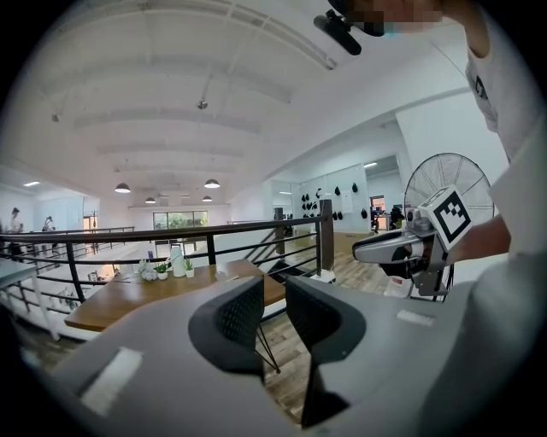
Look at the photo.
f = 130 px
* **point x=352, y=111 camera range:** 1.296 m.
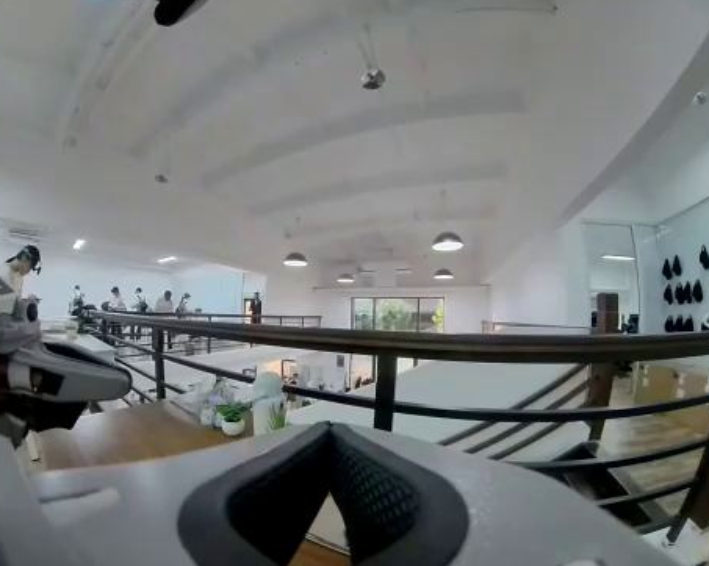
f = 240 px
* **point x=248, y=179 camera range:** 3.953 m.
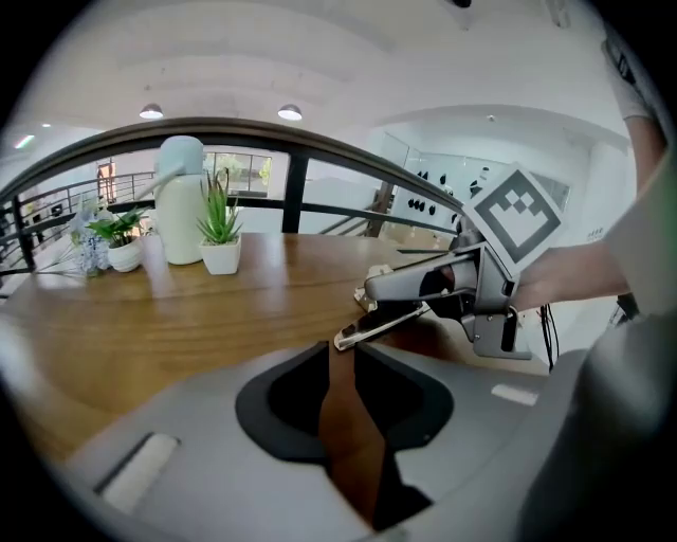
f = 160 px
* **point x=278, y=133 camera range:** 0.346 m.
